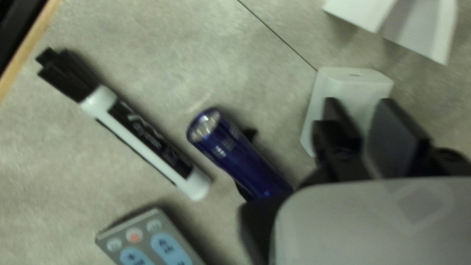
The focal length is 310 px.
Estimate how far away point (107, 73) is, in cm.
16.4
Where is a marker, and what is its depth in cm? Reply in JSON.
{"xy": [64, 72], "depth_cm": 14.4}
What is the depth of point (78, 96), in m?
0.150
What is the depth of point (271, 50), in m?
0.175
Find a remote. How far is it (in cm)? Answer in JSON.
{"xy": [144, 241], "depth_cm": 20.2}
